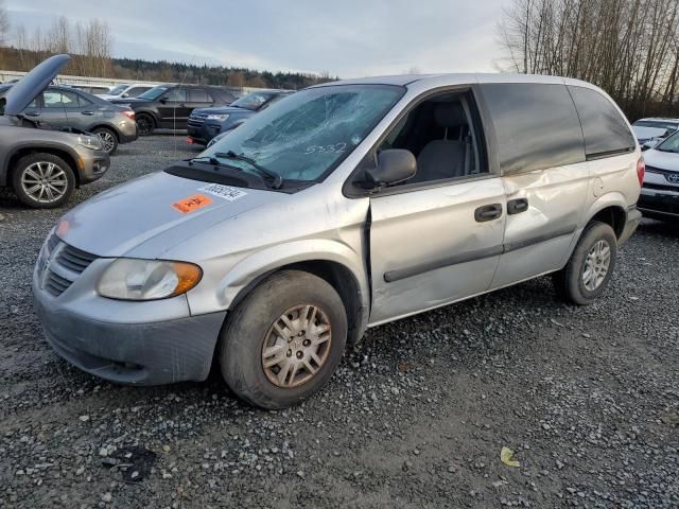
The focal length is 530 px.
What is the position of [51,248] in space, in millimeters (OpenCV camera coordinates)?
(-1569, -32, 2914)

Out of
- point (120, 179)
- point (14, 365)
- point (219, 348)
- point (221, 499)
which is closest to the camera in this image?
point (221, 499)

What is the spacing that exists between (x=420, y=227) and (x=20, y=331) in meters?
2.72

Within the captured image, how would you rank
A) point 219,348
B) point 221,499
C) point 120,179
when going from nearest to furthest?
point 221,499 < point 219,348 < point 120,179

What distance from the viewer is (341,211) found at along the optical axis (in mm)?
2822

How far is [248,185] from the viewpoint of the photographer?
2916mm

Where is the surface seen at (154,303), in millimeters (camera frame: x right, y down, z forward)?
(-838, 223, 2420)

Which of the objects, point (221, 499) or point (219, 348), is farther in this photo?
point (219, 348)

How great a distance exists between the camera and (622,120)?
446cm

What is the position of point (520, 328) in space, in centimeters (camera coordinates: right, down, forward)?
(136, 56, 404)

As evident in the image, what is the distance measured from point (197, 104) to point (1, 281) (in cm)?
1434

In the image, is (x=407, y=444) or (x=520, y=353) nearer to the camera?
(x=407, y=444)

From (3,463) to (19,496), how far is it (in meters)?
0.25

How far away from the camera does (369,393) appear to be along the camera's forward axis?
305cm

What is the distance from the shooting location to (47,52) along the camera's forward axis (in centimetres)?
5038

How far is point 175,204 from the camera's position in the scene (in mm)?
2818

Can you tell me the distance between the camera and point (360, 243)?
291 centimetres

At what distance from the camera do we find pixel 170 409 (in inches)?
110

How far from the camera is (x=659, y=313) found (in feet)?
14.8

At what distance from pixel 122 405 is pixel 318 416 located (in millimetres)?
1022

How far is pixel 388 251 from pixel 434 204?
1.39 ft

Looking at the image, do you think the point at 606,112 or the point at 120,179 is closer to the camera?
the point at 606,112

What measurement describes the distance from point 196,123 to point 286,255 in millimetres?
12206
